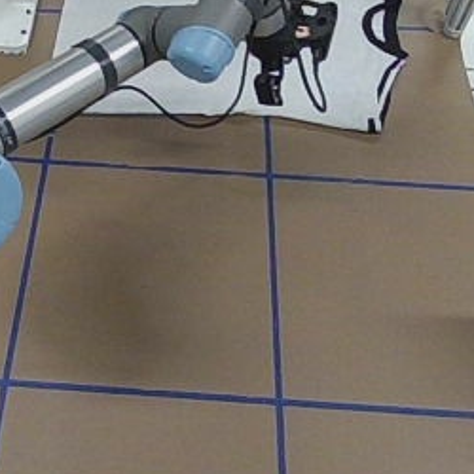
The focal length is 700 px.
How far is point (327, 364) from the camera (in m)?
1.040
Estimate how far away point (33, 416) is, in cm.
99.6
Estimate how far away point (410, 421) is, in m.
0.994
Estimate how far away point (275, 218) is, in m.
1.189
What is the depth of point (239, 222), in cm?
118.3
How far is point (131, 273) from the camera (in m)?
1.125
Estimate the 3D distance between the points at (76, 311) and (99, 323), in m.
0.040
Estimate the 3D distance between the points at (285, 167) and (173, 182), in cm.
20.4
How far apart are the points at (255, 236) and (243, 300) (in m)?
0.121
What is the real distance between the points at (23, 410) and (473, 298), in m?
0.713
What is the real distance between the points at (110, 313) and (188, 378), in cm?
15.5
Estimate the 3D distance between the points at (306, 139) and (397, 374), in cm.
45.2
